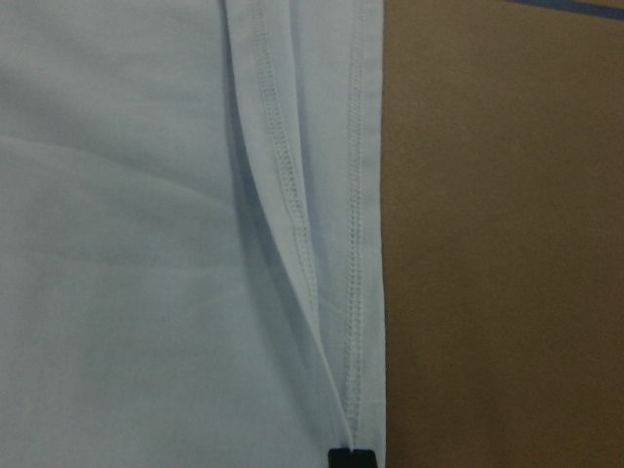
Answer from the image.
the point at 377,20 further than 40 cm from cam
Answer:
No.
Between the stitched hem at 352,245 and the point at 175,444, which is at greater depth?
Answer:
The stitched hem at 352,245.
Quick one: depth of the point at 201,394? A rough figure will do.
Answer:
Around 18 cm.
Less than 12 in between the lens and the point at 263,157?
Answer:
Yes.
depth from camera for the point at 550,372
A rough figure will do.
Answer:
Around 20 cm.
